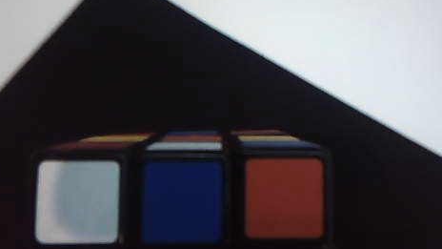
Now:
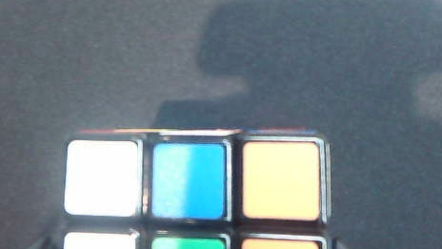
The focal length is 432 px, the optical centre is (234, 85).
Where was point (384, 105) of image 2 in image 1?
hidden
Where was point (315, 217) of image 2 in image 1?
moved
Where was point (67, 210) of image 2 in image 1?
moved
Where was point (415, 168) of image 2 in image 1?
hidden
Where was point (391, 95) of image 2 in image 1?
hidden
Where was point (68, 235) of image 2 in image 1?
moved
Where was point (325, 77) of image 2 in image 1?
hidden
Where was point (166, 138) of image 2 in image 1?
moved
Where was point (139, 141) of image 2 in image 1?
moved
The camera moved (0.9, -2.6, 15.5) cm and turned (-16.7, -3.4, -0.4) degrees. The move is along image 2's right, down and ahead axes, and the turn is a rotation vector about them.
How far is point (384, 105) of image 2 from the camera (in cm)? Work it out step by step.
Match in image 1: hidden, so can't triangulate
Depth by eye ≈ 14.0 cm
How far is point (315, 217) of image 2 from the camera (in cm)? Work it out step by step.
Match in image 1: it moved, so can't triangulate
Depth by eye ≈ 8.6 cm
